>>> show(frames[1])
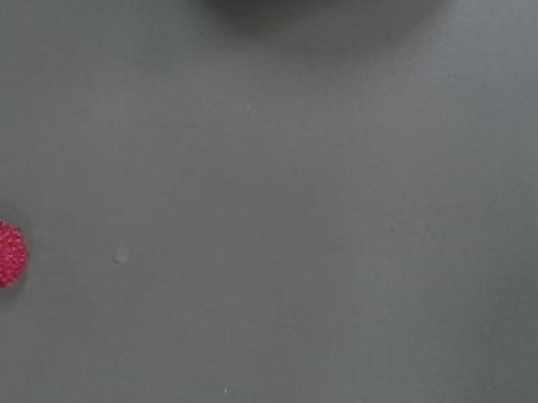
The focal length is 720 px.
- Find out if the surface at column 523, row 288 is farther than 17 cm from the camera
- yes
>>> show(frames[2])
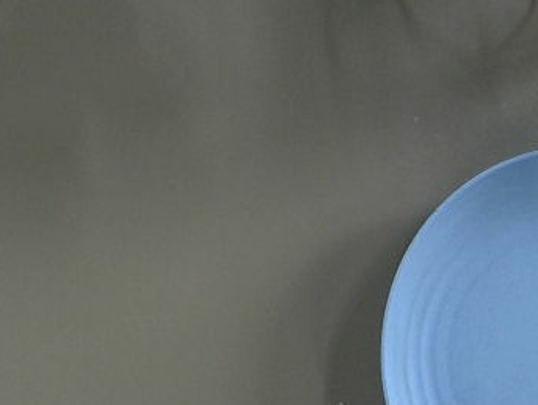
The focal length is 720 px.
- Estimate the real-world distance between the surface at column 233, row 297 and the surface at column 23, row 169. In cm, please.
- 13.3 cm
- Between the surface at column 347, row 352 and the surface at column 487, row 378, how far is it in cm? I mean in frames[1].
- 6.3 cm
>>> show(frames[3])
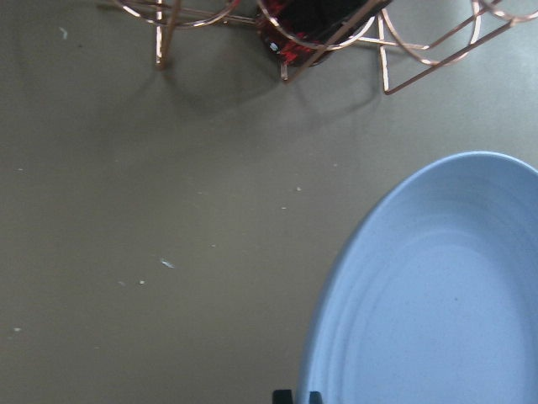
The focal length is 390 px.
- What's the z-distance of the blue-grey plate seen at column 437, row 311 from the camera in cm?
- 21.1 cm
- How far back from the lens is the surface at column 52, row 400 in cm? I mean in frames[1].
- 33.9 cm
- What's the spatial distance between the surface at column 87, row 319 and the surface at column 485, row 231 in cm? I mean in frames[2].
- 22.2 cm
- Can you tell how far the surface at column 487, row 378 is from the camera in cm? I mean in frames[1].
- 32.6 cm
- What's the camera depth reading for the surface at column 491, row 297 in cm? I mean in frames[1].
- 32.6 cm
